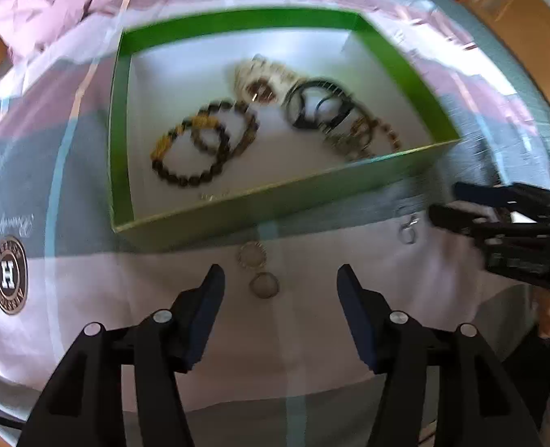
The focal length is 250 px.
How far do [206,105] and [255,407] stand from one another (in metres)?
0.27

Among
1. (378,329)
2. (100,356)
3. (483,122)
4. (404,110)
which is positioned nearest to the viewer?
(100,356)

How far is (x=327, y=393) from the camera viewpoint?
161 millimetres

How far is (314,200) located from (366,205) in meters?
0.06

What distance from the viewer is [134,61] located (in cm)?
18.5

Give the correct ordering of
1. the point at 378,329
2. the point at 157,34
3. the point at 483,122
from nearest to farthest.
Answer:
the point at 378,329 → the point at 157,34 → the point at 483,122

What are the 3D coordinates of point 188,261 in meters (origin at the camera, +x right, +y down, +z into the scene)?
(-0.064, 0.029, 0.177)

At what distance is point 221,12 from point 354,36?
169mm

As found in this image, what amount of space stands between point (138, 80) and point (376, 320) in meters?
0.29

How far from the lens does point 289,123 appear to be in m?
0.22

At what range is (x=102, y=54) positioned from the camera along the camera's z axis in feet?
0.74

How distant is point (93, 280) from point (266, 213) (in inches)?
5.97

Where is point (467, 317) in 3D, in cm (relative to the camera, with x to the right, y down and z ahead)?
(20.1, 10.4, 19.2)

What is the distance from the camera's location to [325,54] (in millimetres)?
263

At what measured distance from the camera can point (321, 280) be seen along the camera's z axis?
0.617 ft

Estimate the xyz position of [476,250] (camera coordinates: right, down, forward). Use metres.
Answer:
(0.228, 0.036, 0.215)

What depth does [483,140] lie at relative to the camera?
0.24 m

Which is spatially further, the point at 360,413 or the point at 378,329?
the point at 360,413

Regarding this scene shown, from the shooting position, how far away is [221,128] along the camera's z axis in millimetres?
199

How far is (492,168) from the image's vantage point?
236 millimetres

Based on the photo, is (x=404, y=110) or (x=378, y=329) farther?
(x=404, y=110)

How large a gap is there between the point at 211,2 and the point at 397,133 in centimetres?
36.7

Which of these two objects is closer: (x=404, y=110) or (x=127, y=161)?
(x=127, y=161)
